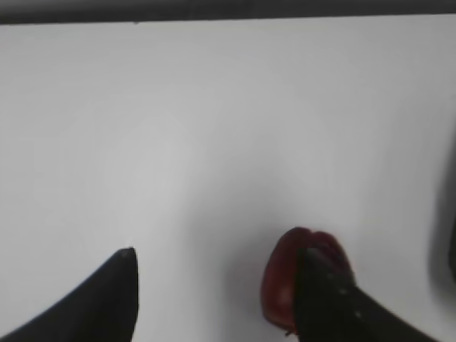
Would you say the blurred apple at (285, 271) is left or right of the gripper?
Right
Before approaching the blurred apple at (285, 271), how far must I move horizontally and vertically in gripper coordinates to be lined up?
Right: 5.3cm / down: 9.4cm
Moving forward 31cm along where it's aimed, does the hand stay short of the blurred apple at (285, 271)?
No
